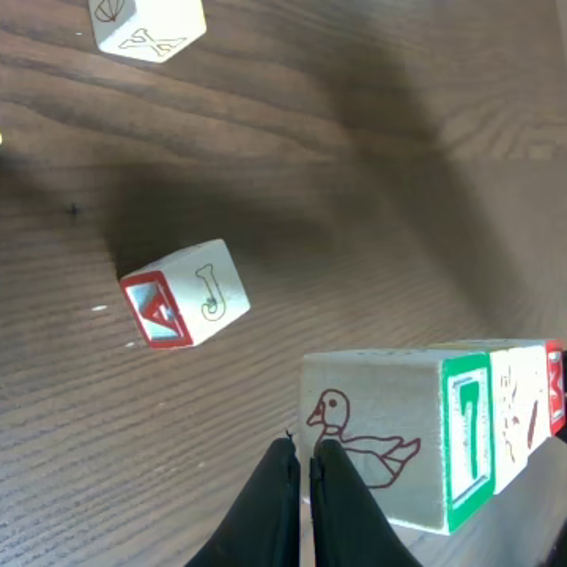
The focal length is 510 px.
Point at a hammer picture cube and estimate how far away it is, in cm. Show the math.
Pixel: (186, 298)
Opposite edges: (136, 319), (236, 277)
Span in pixels = sqrt((236 - 136)^2 + (319 - 277)^2) = 108 px
Physical span ≈ 4.0 cm
Distance = focal length * physical span / span in pixels = 510 * 4.0 / 108 = 18.9 cm
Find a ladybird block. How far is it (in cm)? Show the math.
Pixel: (144, 29)
Opposite edges: (95, 31), (203, 31)
Span in pixels = 203 - 95 = 108 px
Physical span ≈ 4.0 cm
Distance = focal length * physical span / span in pixels = 510 * 4.0 / 108 = 18.9 cm
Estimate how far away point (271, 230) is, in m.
0.256
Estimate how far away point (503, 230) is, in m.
0.502
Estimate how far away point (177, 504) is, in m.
0.199
